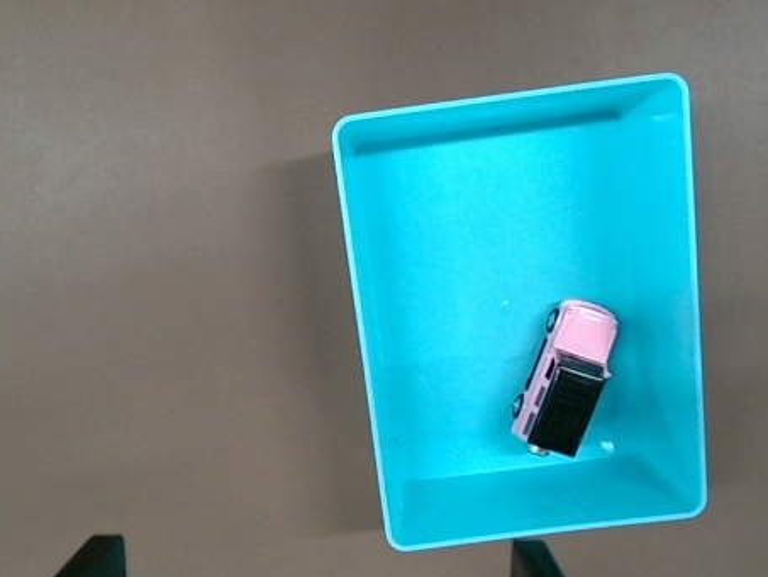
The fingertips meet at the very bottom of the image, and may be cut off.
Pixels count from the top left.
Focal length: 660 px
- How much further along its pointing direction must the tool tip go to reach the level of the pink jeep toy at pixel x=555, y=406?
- 339 mm.
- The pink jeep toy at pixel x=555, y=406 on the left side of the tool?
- Nope.
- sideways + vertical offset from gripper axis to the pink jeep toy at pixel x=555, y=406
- Right by 158 mm, down by 51 mm.
